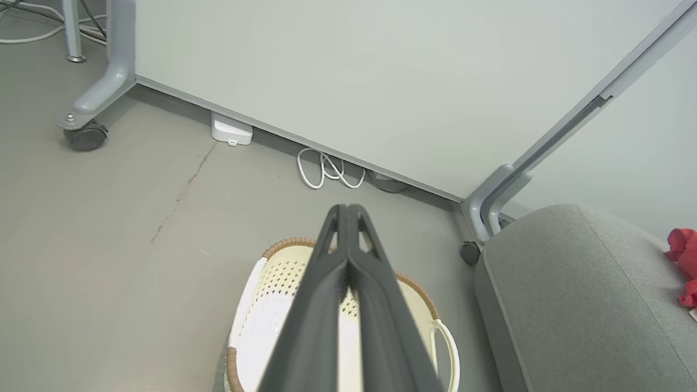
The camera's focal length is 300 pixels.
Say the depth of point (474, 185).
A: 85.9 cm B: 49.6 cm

A

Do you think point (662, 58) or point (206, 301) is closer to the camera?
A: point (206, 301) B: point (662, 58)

A

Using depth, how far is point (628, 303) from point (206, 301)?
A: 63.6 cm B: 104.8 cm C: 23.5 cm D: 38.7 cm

A

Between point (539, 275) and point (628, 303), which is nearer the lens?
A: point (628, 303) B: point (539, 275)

A

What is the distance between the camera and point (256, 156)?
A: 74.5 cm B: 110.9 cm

A

